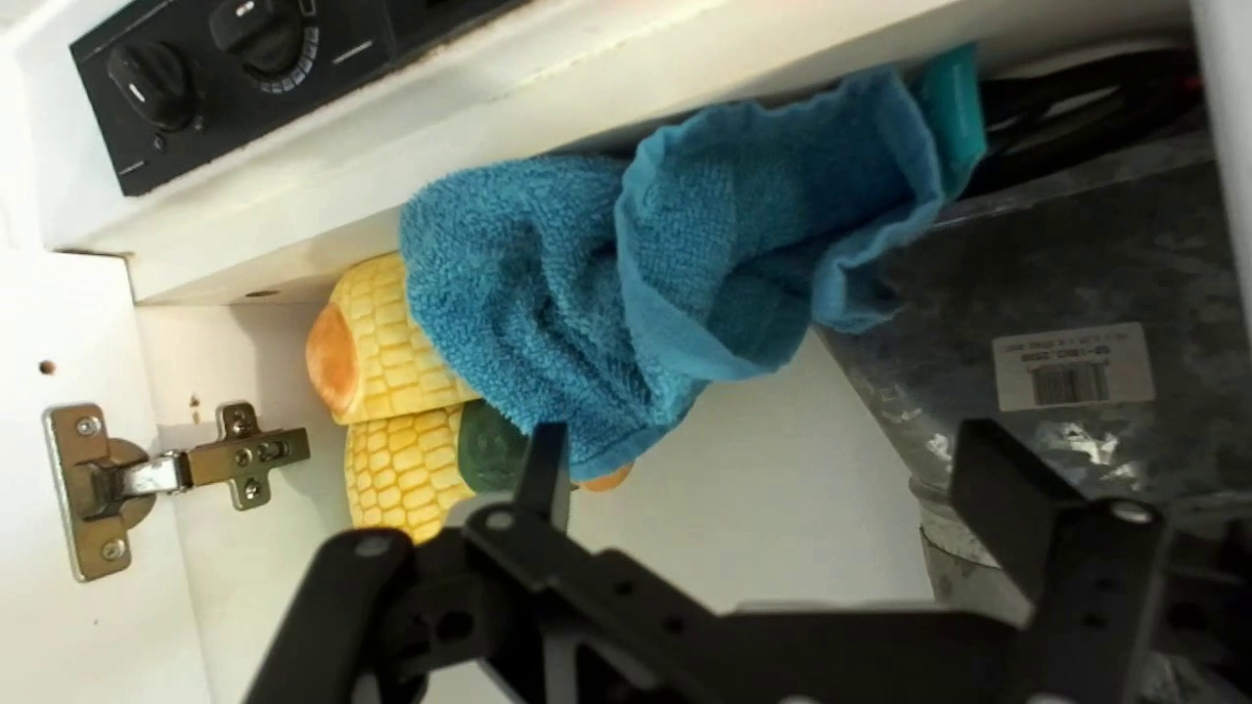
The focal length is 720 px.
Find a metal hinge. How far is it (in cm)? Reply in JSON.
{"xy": [111, 480], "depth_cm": 28.0}
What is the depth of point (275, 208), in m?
0.25
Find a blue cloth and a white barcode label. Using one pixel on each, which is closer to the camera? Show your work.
Blue cloth: at (623, 282), depth ≈ 19.3 cm
White barcode label: at (1067, 368), depth ≈ 27.7 cm
Comparison: 19.3 < 27.7
Closer: blue cloth
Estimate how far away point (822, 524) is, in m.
0.46
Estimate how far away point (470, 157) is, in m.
0.21
